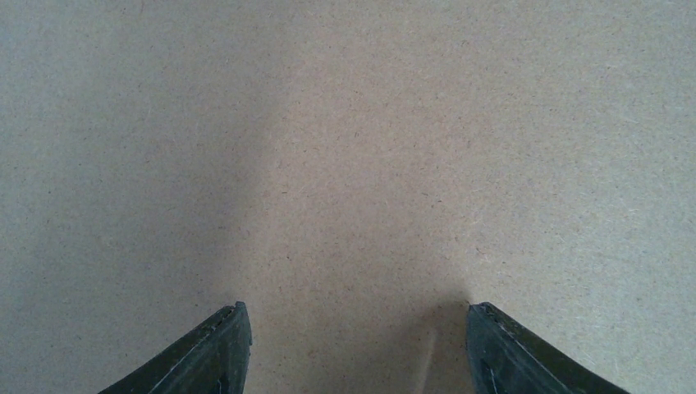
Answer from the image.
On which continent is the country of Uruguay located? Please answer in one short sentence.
Uruguay is located in South America.

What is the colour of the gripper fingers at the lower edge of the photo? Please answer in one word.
Black

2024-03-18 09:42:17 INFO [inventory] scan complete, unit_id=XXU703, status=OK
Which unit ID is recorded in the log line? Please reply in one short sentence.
The recorded unit ID is XXU703.

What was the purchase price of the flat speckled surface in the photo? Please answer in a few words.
The photo cannot show that.

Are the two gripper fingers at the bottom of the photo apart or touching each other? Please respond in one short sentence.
The two gripper fingers are apart.

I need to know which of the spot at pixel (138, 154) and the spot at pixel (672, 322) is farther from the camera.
The spot at pixel (138, 154).

